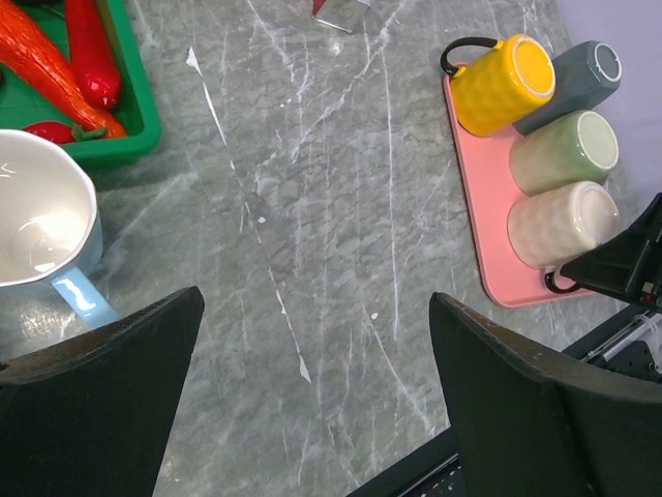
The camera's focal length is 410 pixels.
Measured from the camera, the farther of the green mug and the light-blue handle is the green mug.
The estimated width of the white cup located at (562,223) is 78 mm.
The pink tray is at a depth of 479 mm.
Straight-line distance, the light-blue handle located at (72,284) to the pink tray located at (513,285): 444 mm.
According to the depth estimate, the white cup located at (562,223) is 430 mm from the camera.
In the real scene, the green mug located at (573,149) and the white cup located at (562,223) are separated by 88 mm, point to point.
